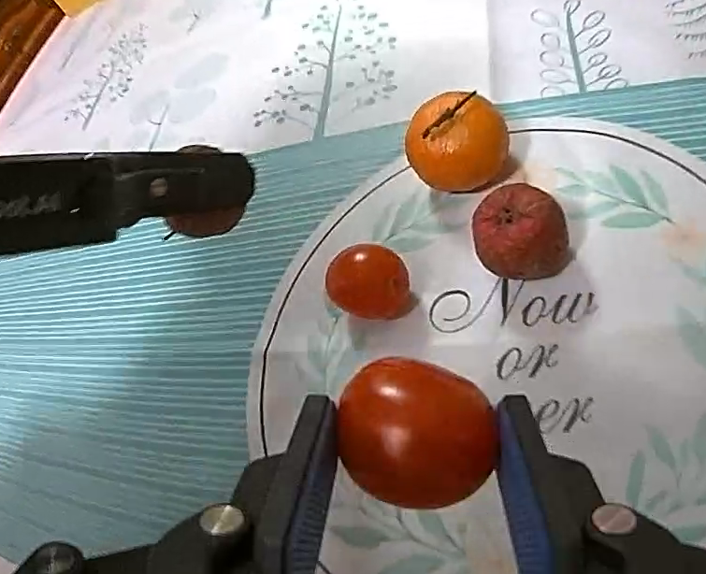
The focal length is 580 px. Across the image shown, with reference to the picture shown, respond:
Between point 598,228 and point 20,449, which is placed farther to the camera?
point 20,449

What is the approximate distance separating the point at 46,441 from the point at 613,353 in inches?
10.60

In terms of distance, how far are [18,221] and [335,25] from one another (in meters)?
0.274

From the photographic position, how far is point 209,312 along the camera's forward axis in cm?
25.0

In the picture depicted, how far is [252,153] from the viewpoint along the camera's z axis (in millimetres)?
290

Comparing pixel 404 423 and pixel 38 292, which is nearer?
pixel 404 423

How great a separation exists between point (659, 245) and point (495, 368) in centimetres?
7.2

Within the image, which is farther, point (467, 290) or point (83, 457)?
point (83, 457)

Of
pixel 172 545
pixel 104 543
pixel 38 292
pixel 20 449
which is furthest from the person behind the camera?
pixel 38 292

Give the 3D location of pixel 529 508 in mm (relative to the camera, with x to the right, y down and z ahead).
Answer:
(28, 37, 86)

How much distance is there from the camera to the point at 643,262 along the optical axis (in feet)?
0.577

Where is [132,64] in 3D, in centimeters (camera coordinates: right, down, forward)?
(-18.5, -17.8, 42.0)

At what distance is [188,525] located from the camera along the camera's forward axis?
8.1 centimetres

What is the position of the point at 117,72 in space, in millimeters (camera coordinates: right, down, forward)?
(-202, -176, 428)

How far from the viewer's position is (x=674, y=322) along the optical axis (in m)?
0.162

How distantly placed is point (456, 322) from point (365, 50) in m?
0.174

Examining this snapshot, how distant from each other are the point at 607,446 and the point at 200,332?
0.172 meters

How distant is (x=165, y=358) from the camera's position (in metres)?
0.250

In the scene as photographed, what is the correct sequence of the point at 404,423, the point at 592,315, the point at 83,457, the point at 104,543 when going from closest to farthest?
1. the point at 404,423
2. the point at 592,315
3. the point at 104,543
4. the point at 83,457

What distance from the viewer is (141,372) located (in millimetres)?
252

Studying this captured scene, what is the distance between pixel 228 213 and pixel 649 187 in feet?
0.485

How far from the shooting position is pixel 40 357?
0.293 m

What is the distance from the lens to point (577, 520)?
7.8 cm
